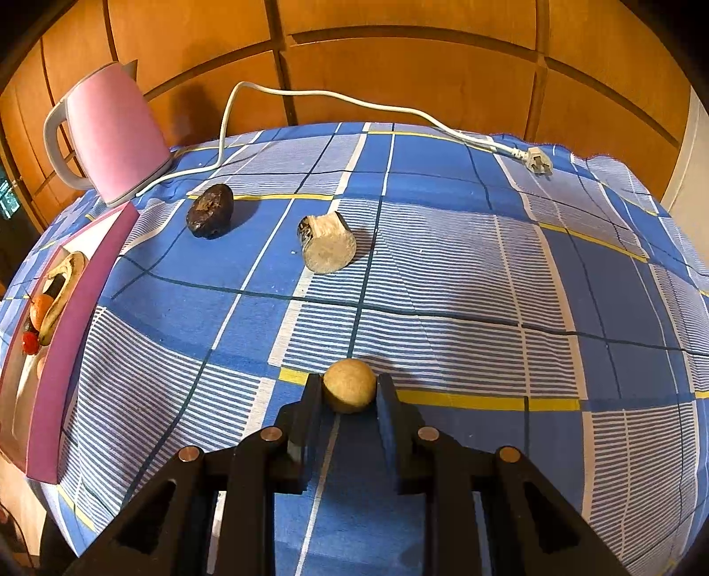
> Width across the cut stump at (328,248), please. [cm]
3.1 centimeters
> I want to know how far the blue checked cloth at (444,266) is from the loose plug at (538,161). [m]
0.227 meters
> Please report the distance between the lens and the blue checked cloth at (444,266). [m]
0.162 meters
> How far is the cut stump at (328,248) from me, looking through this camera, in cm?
15.2 centimeters
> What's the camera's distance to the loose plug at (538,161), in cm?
22.6 centimeters
